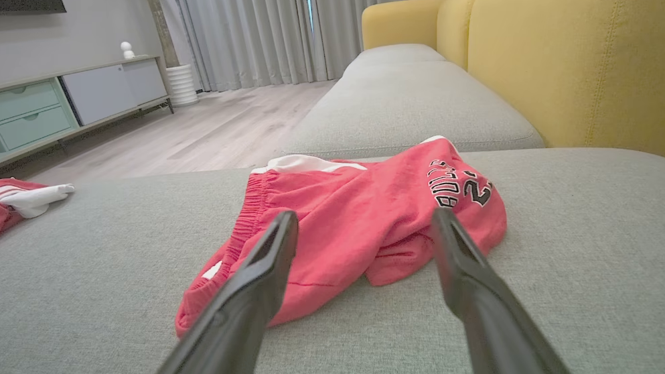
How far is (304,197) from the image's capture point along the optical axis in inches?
10.67

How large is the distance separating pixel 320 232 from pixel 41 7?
2975mm

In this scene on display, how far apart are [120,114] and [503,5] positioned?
2545 mm

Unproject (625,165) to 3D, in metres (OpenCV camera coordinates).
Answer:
(0.359, -0.027, 0.371)

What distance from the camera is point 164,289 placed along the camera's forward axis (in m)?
0.275

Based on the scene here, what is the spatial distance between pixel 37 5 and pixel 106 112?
2.493 feet

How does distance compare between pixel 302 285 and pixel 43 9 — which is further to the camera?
pixel 43 9

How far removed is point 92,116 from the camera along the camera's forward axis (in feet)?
7.421

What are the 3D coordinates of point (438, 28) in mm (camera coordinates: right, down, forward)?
(772, -1151, 2354)

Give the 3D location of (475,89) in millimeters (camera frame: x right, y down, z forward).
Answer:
(403, -275, 903)

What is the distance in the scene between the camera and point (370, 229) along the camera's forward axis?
0.234 m

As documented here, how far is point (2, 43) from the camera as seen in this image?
209.1 centimetres

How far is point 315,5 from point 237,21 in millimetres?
872

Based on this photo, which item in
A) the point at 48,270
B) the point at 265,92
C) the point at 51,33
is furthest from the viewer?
the point at 265,92

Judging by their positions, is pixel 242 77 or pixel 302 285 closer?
pixel 302 285

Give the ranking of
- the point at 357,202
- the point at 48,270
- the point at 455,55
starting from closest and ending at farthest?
1. the point at 357,202
2. the point at 48,270
3. the point at 455,55

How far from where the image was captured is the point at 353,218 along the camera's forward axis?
0.823 feet

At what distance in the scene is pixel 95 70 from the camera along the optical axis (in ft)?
7.534

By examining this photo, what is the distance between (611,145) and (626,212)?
1.098 ft

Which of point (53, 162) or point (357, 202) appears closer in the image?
point (357, 202)

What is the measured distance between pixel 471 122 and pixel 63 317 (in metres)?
0.667

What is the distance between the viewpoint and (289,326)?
22.3 centimetres

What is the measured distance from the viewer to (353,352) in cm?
20.1
